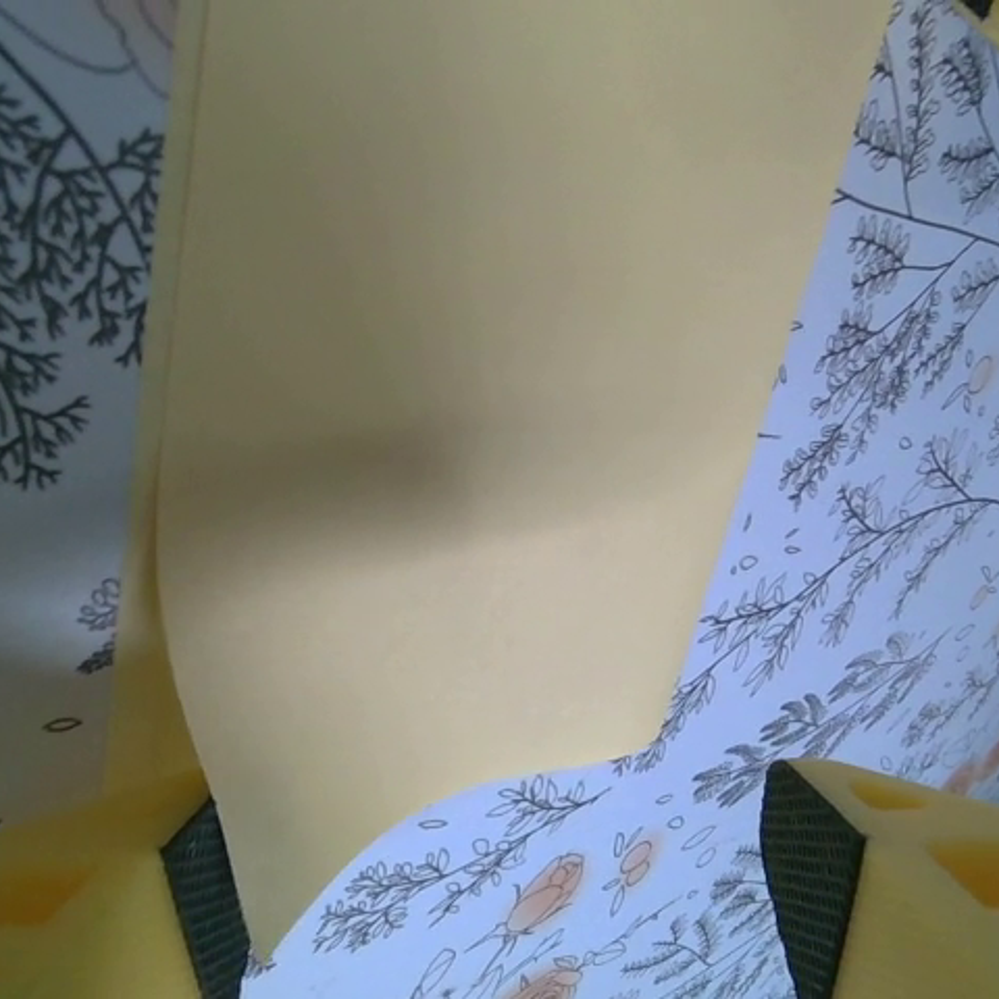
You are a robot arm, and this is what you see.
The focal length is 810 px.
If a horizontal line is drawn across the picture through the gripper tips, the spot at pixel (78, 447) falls above it.
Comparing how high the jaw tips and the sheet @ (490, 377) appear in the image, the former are lower.
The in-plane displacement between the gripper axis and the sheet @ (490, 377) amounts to 0.1 inches to the left and 1.7 inches up.
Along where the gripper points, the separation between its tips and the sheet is 1.0 inches.
